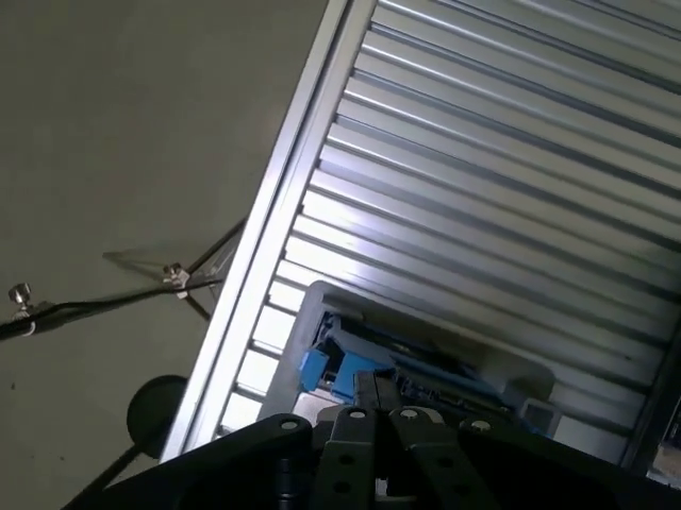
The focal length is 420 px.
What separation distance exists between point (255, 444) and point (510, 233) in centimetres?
29.7

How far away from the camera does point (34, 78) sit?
1.161m

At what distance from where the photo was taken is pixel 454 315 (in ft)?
1.139

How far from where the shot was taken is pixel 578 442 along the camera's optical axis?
0.349 m

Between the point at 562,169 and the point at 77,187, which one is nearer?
the point at 562,169

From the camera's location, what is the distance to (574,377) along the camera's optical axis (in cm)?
34.7

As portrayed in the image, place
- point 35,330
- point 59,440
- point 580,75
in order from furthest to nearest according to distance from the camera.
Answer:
1. point 59,440
2. point 35,330
3. point 580,75

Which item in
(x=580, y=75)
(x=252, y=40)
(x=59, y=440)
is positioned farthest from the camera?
(x=59, y=440)

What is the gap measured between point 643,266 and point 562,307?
0.244 feet

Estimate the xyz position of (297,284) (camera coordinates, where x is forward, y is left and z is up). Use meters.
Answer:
(0.349, 0.035, -0.019)

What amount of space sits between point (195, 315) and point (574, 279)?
1.048 metres

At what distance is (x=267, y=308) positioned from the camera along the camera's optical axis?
35.2 centimetres

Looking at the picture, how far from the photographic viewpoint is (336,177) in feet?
1.137

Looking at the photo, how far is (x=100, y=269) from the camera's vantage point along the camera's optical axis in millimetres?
1178

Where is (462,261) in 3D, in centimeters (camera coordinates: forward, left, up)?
(34.6, -10.0, -0.1)

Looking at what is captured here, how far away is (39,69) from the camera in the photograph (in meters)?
1.160

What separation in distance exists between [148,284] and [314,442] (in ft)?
3.884

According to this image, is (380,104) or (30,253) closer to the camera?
(380,104)

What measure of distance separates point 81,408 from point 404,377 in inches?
52.67

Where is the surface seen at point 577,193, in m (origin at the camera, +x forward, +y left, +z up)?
(0.342, -0.194, 0.055)

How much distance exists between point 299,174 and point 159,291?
0.953 m

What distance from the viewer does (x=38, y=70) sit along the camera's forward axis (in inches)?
45.67
